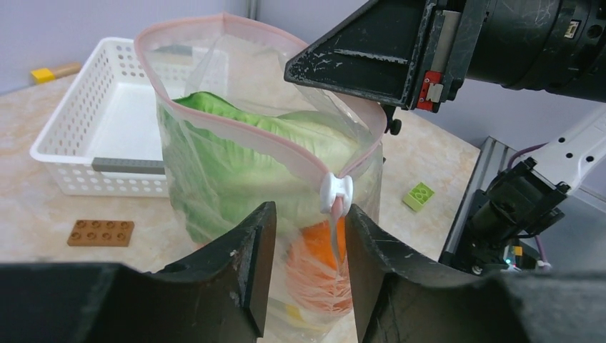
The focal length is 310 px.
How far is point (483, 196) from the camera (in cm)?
56.9
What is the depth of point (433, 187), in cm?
57.3
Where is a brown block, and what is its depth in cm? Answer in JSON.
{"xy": [93, 232], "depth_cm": 36.5}
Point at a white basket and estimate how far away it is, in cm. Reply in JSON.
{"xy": [101, 125], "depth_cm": 49.6}
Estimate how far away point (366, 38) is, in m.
0.179
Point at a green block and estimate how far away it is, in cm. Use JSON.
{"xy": [419, 196], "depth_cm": 52.0}
